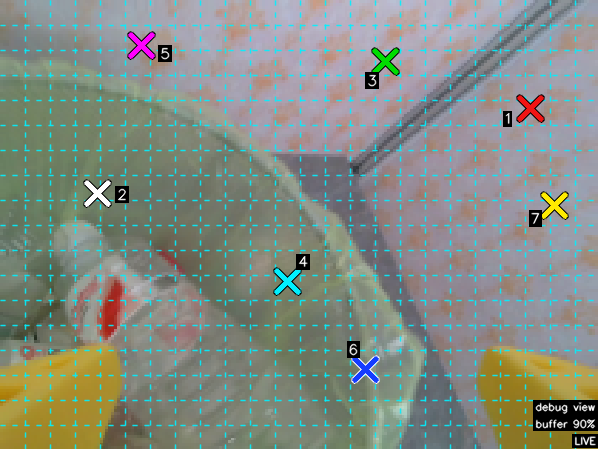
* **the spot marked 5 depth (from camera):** 14.7 inches.
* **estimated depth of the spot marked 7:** 21.6 inches.
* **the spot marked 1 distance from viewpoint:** 22.2 inches.
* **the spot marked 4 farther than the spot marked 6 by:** 1.9 inches.
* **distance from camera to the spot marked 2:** 9.4 inches.
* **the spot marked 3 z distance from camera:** 21.1 inches.
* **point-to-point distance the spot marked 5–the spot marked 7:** 23.5 inches.
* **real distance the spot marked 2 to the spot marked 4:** 5.4 inches.
